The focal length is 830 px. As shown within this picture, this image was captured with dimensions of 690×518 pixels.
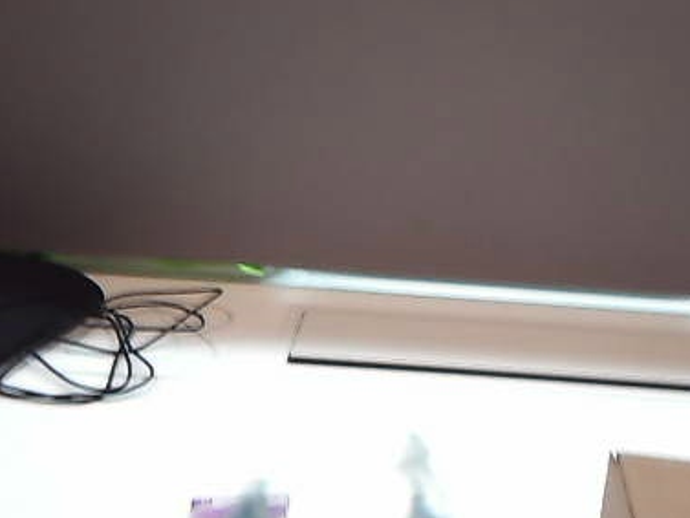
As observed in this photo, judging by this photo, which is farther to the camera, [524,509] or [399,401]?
[399,401]

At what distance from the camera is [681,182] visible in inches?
27.55

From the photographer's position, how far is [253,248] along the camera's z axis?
2.560 feet

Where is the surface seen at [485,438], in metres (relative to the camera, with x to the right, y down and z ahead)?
(0.102, 0.129, 0.604)

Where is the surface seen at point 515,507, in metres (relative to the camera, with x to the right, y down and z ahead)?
(0.108, 0.157, 0.533)

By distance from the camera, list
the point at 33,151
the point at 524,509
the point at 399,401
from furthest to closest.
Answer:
the point at 33,151, the point at 399,401, the point at 524,509

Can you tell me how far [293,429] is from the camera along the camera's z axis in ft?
2.01

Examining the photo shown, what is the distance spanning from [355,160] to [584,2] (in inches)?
9.31

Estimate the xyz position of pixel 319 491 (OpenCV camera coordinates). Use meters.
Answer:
(-0.015, 0.148, 0.549)

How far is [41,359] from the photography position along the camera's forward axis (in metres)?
0.69

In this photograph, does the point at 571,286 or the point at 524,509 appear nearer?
the point at 524,509

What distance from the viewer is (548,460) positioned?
1.898ft

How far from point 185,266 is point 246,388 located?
20.0 centimetres

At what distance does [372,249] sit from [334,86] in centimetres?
15.4

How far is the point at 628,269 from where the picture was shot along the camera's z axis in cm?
73.8

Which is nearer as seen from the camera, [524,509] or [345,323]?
[524,509]

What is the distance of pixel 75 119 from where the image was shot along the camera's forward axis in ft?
2.49

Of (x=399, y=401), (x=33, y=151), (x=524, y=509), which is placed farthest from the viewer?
(x=33, y=151)

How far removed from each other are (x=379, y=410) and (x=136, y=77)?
0.36m

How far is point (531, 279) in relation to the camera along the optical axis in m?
0.75

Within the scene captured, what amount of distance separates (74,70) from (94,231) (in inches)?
5.89

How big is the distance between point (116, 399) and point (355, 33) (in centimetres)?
34.5

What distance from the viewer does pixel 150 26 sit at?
71.5 cm
